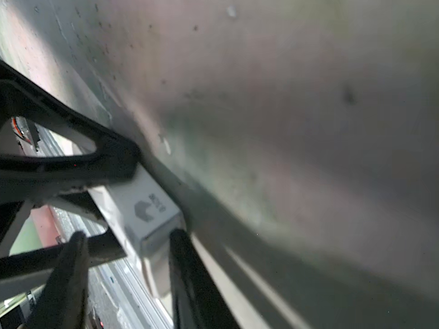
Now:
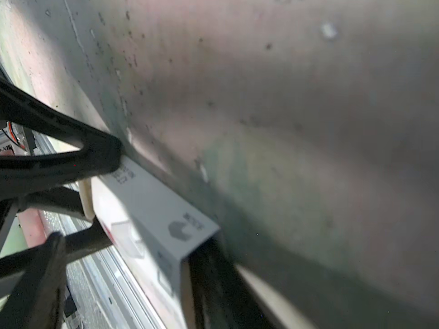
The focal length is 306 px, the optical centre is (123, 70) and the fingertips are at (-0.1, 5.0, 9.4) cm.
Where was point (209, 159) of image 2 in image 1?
[169, 132]
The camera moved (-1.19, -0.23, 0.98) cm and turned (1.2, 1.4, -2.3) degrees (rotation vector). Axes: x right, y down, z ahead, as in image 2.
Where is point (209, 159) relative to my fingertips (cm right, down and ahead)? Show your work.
Same point in image 1: (169, 132)
Lens distortion: small
With the camera's turn undone = (169, 132) rotated by (-1.2, -1.4, 2.3) degrees = (159, 140)
Shift in x = 159 - 209 = -50 px
Pixels from centre = 159 - 123 = 36 px
Depth = (focal length * move right - pixels from centre * move ahead) / shift = (306 * (-1.19) - 36 * 0.98) / (-50) = (-364.14 - 35.28) / (-50) = -399.42 / (-50) = 8.0 cm
Right of the camera = (x - centre x) * depth / focal length = (209 - 123) * 8.0 / 306 = 2.2 cm
Down from the camera = (y - centre y) * depth / focal length = (159 - 70) * 8.0 / 306 = 2.3 cm
Offset = (right, down, depth) - fingertips = (2.2, 2.3, 8.0) - (-0.1, 5.0, 9.4) = (2.3, -2.7, -1.4) cm
Is that point where the fingertips would close? no
